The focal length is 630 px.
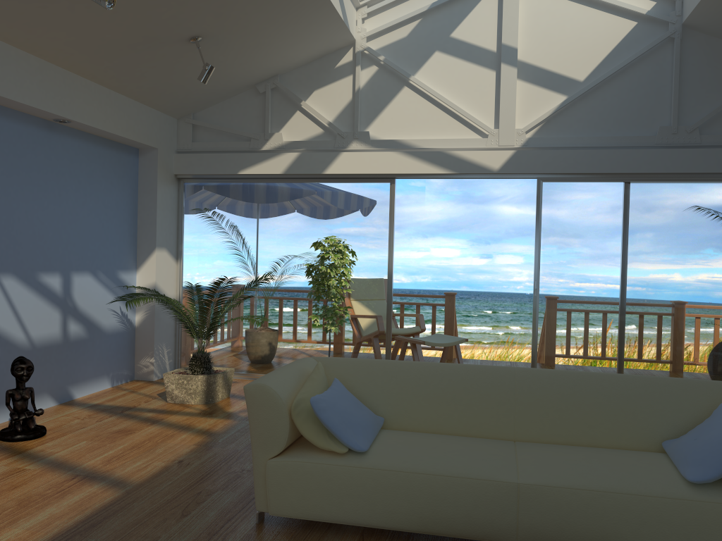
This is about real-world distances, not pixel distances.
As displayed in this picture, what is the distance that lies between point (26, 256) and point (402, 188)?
333 inches

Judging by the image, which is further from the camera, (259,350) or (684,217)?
(259,350)

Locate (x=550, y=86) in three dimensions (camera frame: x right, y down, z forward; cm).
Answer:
(167, -162, 551)

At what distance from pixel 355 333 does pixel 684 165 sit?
3.19 metres

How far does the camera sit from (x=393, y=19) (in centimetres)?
580

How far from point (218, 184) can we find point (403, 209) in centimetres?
643

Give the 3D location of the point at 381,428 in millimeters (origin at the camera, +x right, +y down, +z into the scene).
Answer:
(109, 832, 3286)

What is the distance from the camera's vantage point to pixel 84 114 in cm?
483

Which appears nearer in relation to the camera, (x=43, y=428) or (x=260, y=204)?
(x=43, y=428)

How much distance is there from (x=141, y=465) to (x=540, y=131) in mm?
4177

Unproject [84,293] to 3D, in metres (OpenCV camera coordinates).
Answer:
(-2.30, 0.19, 5.20)

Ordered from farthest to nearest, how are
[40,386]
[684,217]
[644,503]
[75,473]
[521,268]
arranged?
1. [521,268]
2. [684,217]
3. [40,386]
4. [75,473]
5. [644,503]

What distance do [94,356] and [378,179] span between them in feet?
9.72

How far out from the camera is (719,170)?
16.9 feet

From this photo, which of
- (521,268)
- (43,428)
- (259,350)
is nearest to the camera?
(43,428)

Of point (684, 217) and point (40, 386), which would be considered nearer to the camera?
point (40, 386)

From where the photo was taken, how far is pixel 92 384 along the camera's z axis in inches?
210

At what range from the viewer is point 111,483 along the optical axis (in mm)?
3287

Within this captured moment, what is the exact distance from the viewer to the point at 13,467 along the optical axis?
3.49 metres

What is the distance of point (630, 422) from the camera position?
120 inches

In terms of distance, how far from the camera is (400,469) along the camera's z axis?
8.67 ft

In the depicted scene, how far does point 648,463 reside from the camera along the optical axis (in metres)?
2.72

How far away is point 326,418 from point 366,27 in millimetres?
4261
